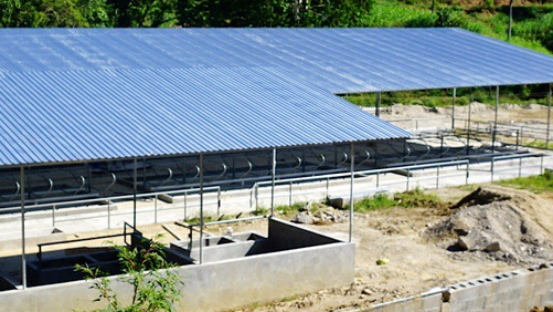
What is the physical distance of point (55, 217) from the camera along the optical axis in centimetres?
2019

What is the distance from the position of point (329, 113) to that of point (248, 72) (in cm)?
410

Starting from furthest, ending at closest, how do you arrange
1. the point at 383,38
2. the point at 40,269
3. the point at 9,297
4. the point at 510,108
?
the point at 510,108, the point at 383,38, the point at 40,269, the point at 9,297

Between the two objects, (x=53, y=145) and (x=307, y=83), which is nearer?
(x=53, y=145)

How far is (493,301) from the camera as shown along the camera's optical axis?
15.4m

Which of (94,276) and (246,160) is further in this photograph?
(246,160)

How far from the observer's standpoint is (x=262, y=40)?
1219 inches

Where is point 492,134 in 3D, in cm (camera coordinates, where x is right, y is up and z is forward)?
(747, 78, 3193)

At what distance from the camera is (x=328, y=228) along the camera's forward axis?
2086 centimetres

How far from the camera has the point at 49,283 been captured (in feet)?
49.7

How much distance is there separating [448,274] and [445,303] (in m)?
2.79

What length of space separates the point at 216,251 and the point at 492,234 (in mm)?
6162

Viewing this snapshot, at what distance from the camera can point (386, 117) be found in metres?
38.1

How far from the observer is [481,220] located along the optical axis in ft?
65.1

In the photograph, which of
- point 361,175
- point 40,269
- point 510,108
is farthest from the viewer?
point 510,108

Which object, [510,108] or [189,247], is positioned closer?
[189,247]

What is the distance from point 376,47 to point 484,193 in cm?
1158

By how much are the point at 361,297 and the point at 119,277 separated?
5.02 meters

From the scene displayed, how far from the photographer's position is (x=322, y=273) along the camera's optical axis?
15.9 metres

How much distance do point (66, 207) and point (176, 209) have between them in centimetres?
274

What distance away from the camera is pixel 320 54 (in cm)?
2984

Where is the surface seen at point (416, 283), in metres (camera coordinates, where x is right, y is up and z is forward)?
(2.54, -2.34, 16.67)

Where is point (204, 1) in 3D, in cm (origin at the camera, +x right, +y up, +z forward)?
(-387, 830, 4660)
